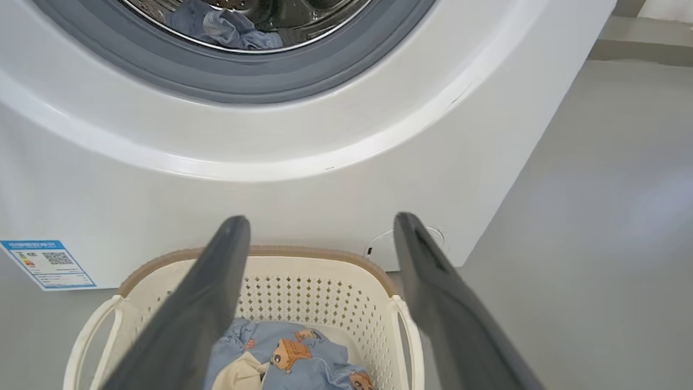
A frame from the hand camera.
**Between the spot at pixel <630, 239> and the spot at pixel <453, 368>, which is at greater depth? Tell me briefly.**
The spot at pixel <630, 239>.

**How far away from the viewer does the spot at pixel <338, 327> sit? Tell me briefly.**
47.9 cm from the camera.

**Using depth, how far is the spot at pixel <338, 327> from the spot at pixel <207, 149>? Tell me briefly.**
Looks like 28.1 cm.

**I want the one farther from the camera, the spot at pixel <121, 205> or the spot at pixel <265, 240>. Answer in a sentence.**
The spot at pixel <265, 240> is more distant.

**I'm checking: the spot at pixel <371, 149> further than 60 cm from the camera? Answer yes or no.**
No.

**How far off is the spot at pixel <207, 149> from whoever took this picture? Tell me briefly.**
Maybe 33.9 cm.

